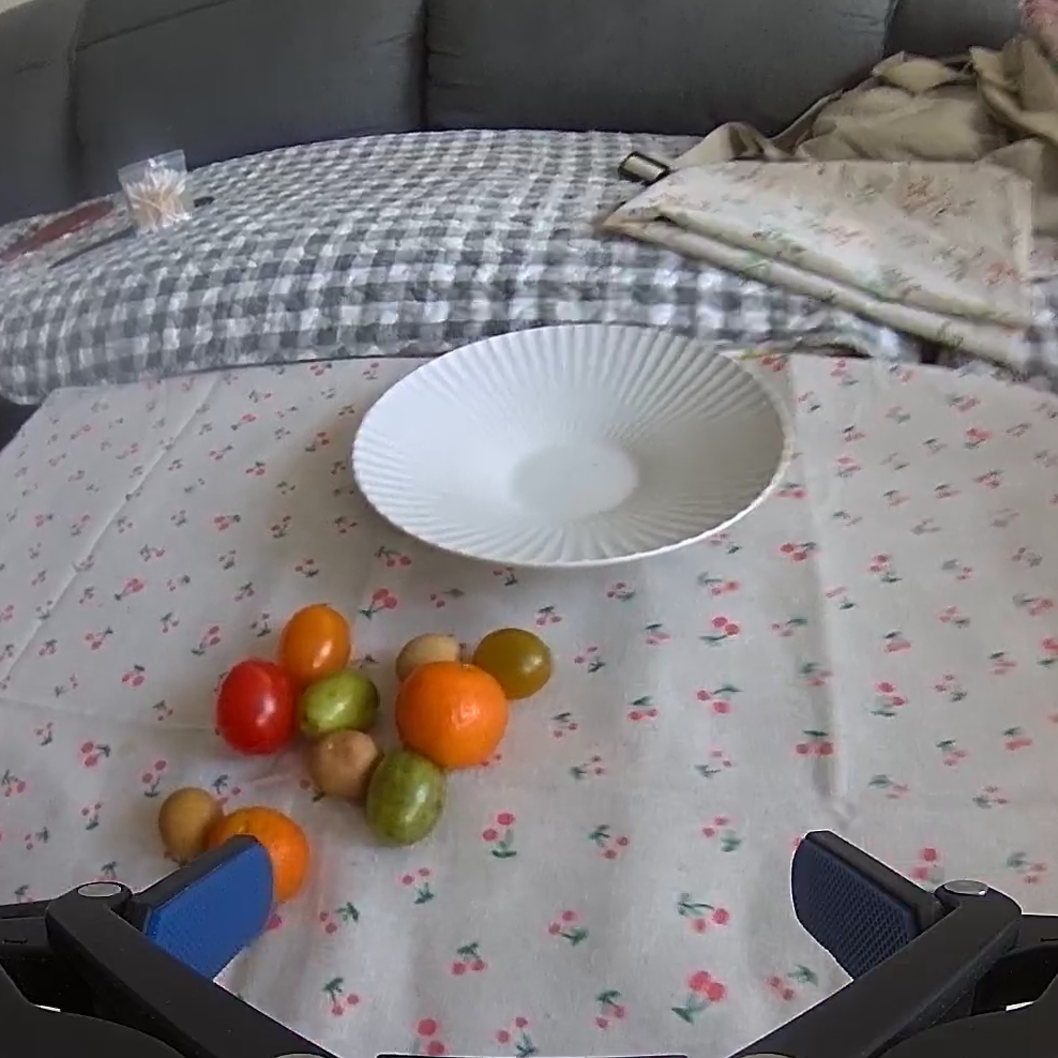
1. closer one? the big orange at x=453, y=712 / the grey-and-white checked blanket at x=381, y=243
It looks like the big orange is nearer.
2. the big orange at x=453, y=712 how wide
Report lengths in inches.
1.6 inches wide.
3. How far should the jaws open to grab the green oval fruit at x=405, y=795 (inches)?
Best guess: 1.1 inches.
